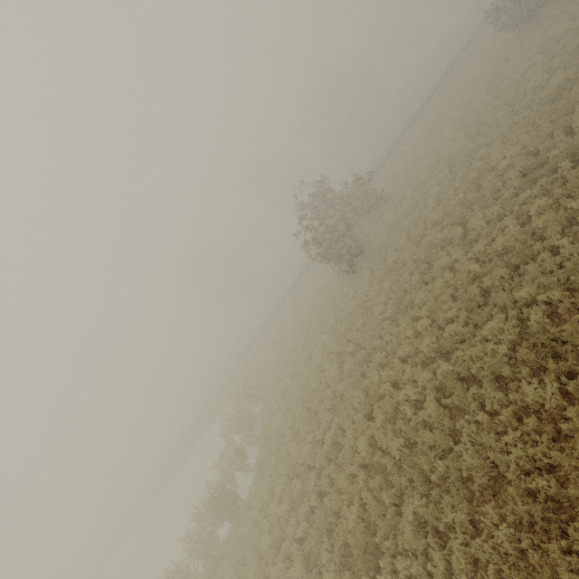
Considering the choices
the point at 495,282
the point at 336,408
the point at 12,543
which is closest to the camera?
the point at 495,282

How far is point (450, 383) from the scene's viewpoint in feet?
28.0

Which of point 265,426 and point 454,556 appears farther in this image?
point 265,426

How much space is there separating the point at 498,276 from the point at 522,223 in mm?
2934

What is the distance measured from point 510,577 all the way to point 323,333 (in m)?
15.2

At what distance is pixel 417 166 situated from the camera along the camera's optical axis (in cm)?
2420

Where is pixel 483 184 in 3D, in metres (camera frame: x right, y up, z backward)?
(9.34, 5.07, -13.93)

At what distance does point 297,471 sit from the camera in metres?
13.0

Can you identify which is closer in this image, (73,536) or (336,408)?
(336,408)

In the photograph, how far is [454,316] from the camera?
1027 centimetres

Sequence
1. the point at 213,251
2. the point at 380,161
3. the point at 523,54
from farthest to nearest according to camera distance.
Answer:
the point at 213,251 > the point at 380,161 > the point at 523,54

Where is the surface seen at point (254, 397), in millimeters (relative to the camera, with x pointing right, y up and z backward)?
(-2857, -8869, -23750)

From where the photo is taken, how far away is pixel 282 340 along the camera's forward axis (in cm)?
2606

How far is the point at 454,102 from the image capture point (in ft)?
82.6

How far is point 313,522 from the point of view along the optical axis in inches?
410

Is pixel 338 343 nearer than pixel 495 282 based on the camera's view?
No

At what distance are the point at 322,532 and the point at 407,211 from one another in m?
17.5

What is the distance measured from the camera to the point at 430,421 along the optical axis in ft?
27.1

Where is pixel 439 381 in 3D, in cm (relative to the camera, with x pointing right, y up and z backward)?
(467, -286, -902)

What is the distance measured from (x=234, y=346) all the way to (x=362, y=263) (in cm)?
2904

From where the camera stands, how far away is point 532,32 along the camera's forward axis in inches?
758
